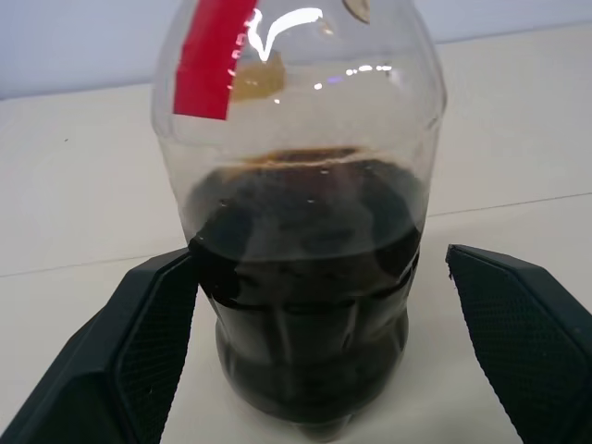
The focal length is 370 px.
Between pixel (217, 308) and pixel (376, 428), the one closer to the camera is pixel (217, 308).
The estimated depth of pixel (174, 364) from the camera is 7.7 centimetres.
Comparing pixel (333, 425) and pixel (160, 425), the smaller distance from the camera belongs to pixel (160, 425).
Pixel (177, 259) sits 8.6 centimetres from the camera.
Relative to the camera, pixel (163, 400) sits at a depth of 7.1 centimetres.
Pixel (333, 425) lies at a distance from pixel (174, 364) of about 6.1 centimetres.
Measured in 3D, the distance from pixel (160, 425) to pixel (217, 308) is 2.8 centimetres.
